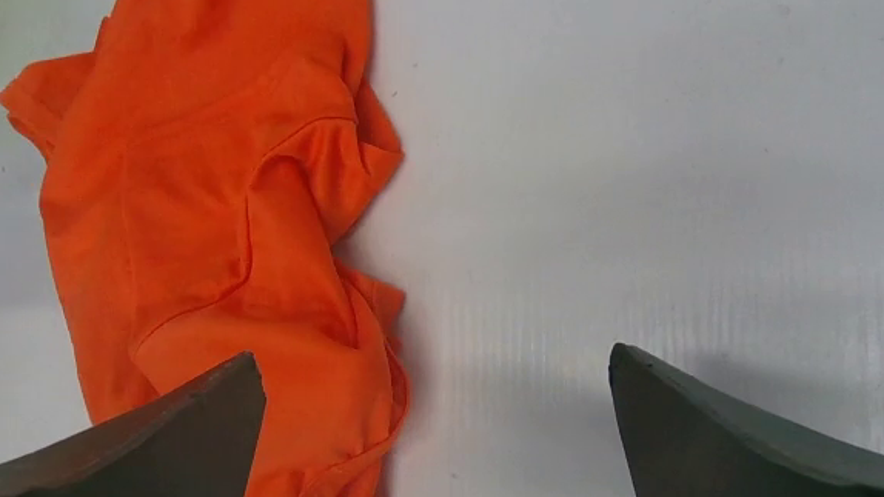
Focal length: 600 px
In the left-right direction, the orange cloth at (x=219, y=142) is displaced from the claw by 4.7 in to the left.
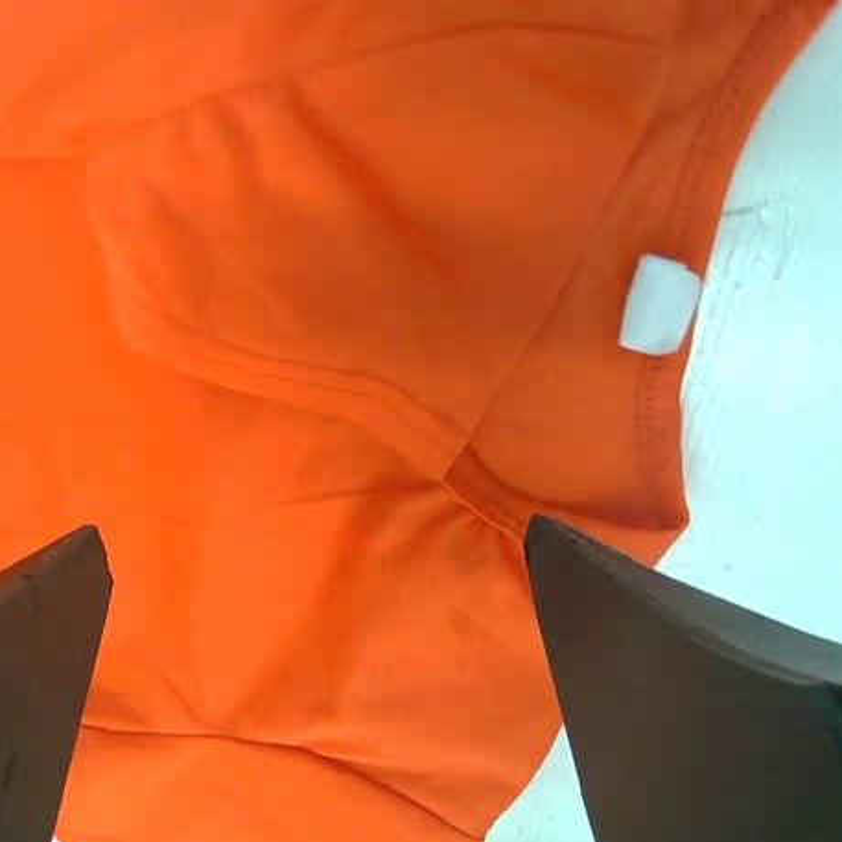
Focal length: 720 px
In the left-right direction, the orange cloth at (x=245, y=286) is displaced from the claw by 1.0 in to the left.
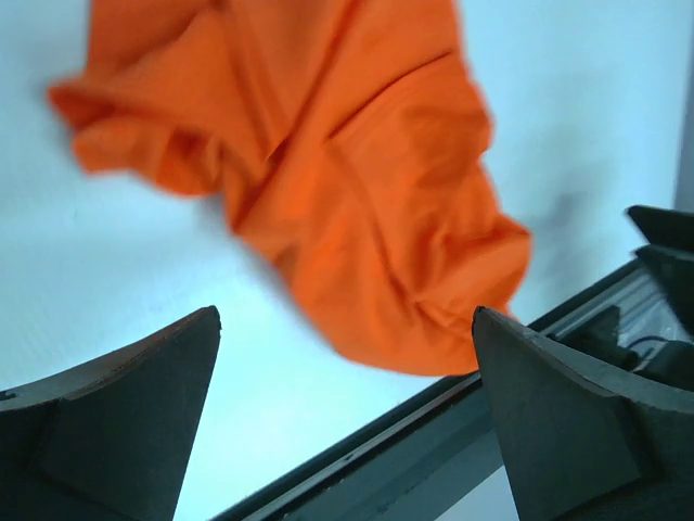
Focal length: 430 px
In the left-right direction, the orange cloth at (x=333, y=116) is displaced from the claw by 0.3 in to the left.
